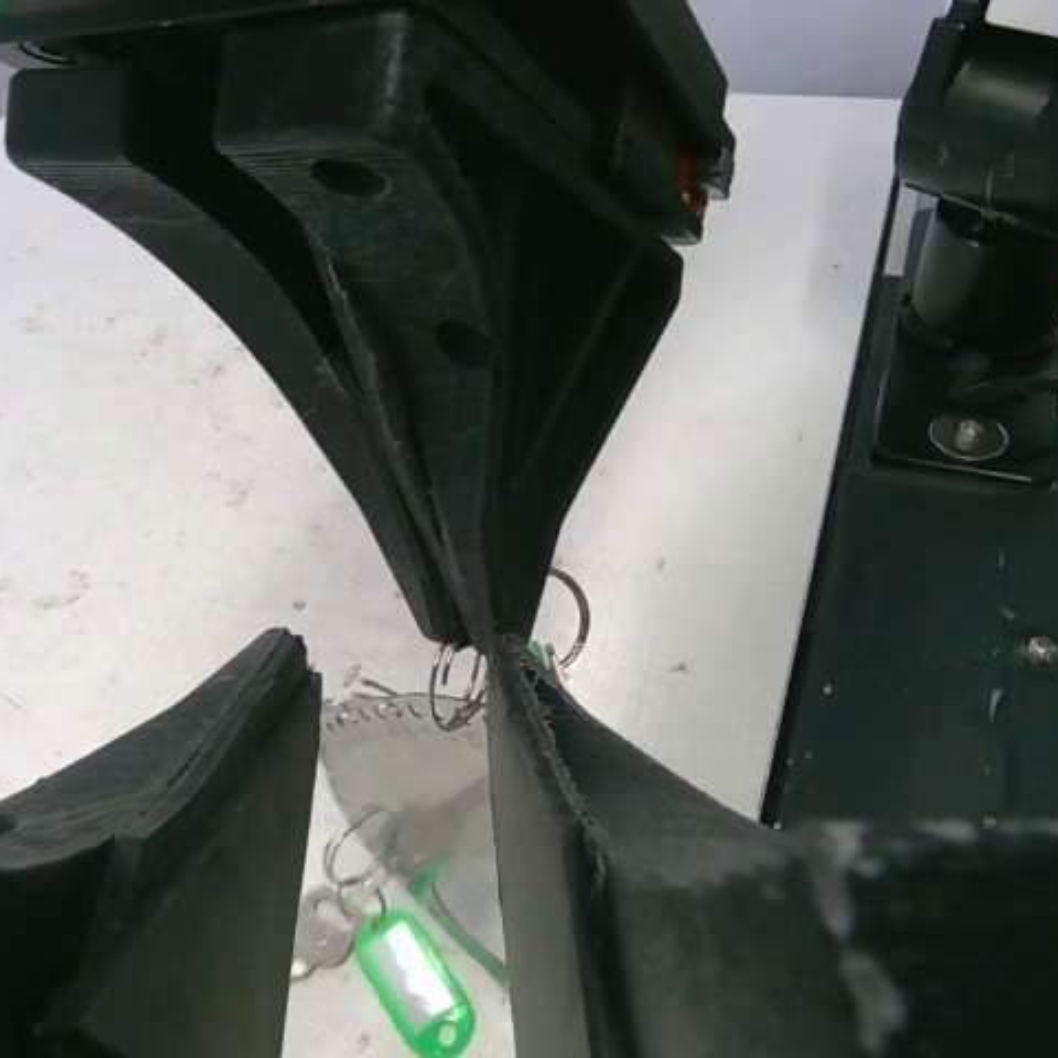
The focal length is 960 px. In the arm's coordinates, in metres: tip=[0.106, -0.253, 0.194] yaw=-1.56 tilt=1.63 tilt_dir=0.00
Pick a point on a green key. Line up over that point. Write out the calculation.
Green key: pixel (408, 975)
Where the gripper would land: (394, 649)
Gap right in the image: about -0.024 m
Gap up in the image: about 0.011 m, ignoring height (the point only appears below the landing spot because of the viewpoint)
Image right, in the arm's axes = (cos(yaw), sin(yaw)) = (cos(-1.56), sin(-1.56)) = (0.011, -1.000)
Image up, in the arm's axes = (-sin(yaw), cos(yaw)) = (1.000, 0.011)
Move = gap right * image right + gap up * image up = -0.024 * (0.011, -1.000) + 0.011 * (1.000, 0.011) = (0.011, 0.024) m
Target = tip + move = (0.106, -0.253) + (0.011, 0.024) = (0.117, -0.229) m
Distance to move = sqrt(0.011^2 + 0.024^2) = 0.026 m
Lined up before the move (within 0.02 m)? 0.026 >= 0.02, so no
